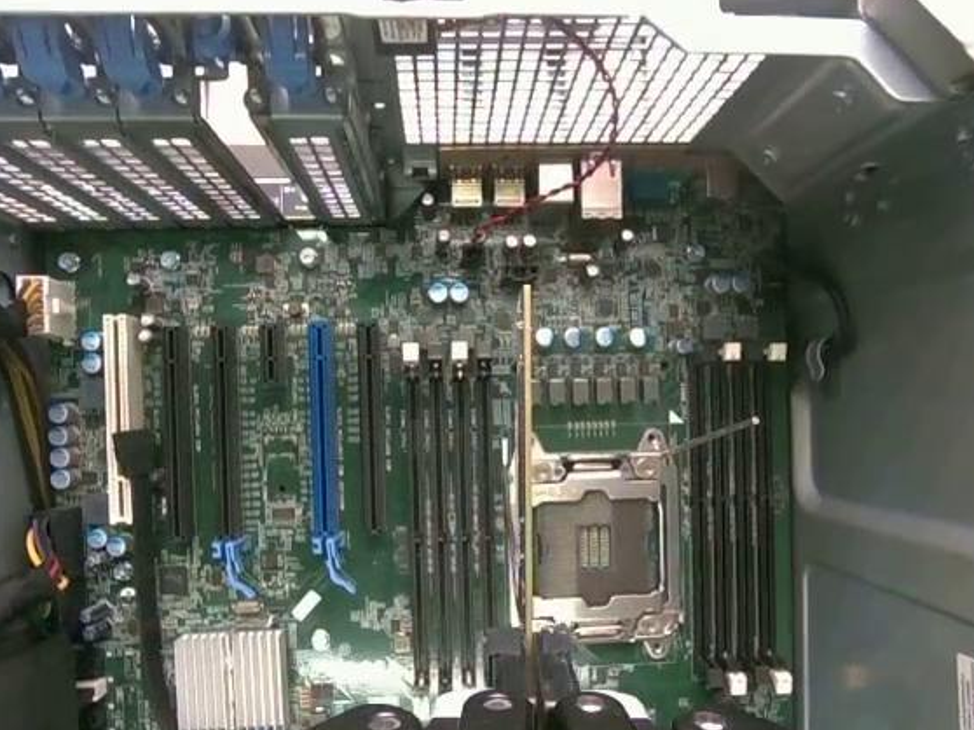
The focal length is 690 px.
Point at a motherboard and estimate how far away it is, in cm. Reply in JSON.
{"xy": [329, 385], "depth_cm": 28.9}
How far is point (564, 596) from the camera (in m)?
0.301
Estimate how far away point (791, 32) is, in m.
0.172
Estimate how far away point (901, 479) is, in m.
0.243
